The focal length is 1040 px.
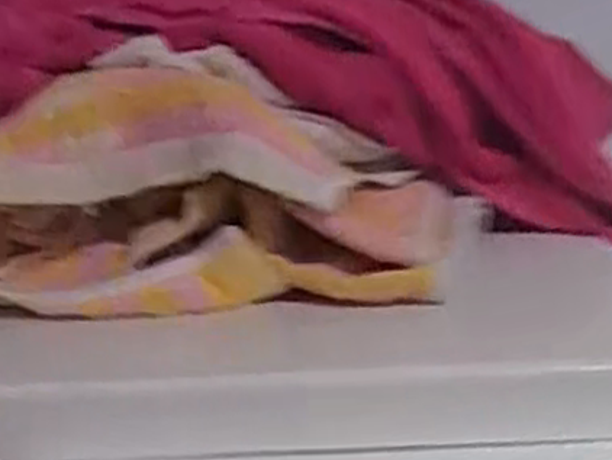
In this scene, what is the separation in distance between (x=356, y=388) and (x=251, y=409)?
0.125ft

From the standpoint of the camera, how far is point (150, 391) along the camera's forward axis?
1.200 ft

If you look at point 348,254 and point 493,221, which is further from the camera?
point 493,221

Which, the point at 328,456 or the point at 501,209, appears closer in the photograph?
the point at 328,456

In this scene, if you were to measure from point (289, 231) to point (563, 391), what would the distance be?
0.139 meters

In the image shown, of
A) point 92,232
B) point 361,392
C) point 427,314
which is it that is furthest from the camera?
point 92,232

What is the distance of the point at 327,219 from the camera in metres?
0.428

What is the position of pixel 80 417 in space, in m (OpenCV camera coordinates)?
(-0.079, 0.066, 0.366)

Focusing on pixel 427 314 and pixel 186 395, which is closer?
pixel 186 395

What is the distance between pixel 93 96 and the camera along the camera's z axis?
0.475 metres

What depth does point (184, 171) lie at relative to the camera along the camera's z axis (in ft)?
1.435

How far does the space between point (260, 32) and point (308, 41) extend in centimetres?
2.2

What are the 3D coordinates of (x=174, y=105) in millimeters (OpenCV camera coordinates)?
(-58, -55, 455)

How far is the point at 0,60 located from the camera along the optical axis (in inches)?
20.18

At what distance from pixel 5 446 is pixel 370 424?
0.130m

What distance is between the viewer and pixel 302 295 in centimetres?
44.2

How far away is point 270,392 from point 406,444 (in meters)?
0.051

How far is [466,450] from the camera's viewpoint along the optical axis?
0.359 meters

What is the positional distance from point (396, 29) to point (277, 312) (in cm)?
14.7

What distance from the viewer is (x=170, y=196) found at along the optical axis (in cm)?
45.3

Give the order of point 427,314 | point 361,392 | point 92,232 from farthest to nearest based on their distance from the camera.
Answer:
point 92,232, point 427,314, point 361,392

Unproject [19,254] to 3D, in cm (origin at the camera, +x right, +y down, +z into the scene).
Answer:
(-13.6, 1.2, 49.1)

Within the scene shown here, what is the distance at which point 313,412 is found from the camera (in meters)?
0.363
